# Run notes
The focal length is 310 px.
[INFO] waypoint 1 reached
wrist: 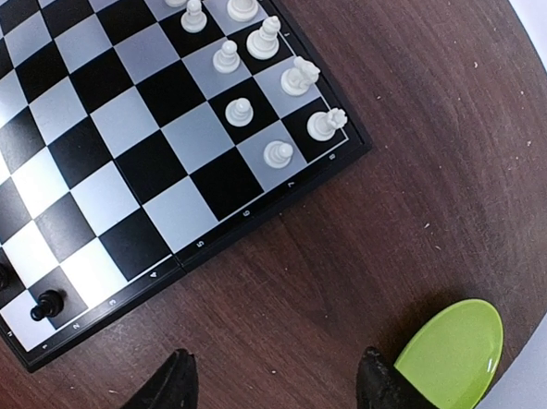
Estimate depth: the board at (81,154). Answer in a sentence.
The depth is 155 mm.

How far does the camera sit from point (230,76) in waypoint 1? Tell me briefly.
Looks like 174 mm.

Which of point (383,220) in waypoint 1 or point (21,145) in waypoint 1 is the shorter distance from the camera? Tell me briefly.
Going with point (21,145) in waypoint 1.

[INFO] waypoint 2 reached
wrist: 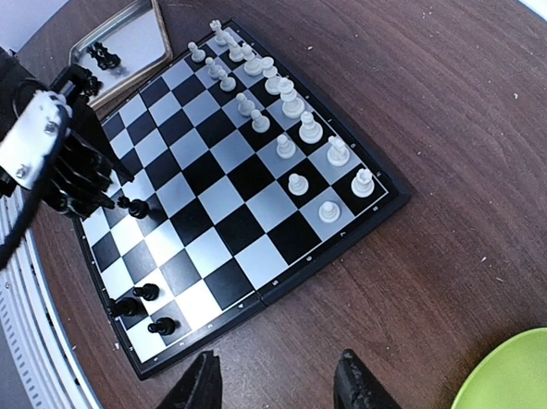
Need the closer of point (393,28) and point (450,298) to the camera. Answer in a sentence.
Point (450,298) is closer to the camera.

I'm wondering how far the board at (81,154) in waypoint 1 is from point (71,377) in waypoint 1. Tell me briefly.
157 mm

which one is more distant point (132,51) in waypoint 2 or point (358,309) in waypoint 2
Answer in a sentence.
Point (132,51) in waypoint 2 is further.

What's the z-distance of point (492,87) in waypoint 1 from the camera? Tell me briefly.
250 mm.

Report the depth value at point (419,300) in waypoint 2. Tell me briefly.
Looks like 221 mm.

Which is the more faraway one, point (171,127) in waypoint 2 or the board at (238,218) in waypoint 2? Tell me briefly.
point (171,127) in waypoint 2

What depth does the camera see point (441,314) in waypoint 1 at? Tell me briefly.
Depth: 214 mm.

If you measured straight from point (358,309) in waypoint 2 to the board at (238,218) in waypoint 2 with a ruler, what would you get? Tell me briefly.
About 120 mm, straight-line.

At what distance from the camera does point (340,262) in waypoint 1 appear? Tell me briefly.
211 mm, roughly.

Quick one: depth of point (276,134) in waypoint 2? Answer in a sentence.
It's 266 mm away.

